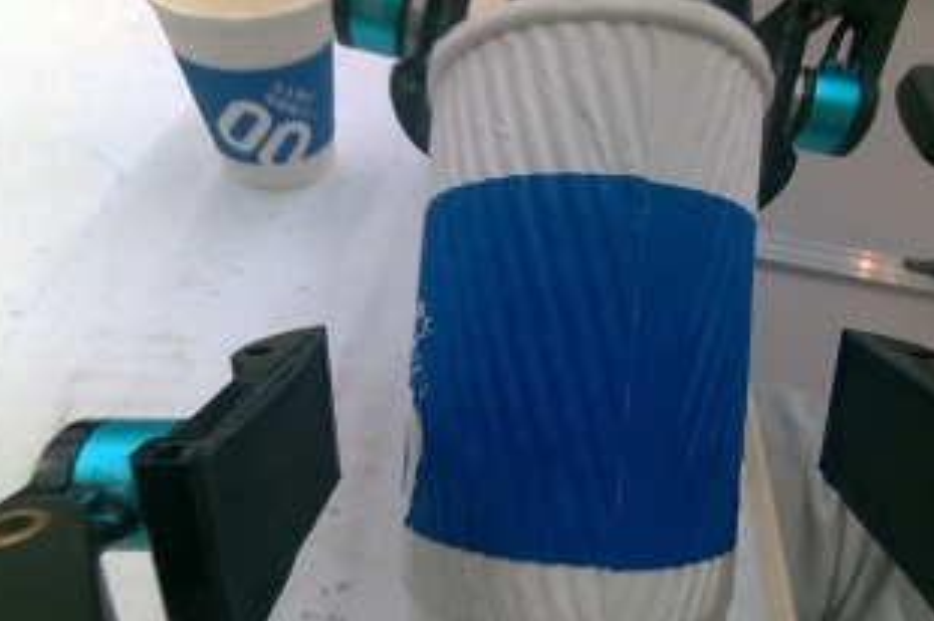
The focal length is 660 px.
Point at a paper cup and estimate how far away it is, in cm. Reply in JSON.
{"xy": [598, 91], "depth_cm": 8.5}
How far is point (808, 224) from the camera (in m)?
1.354
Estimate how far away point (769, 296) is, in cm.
121.4
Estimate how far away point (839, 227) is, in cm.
135.7
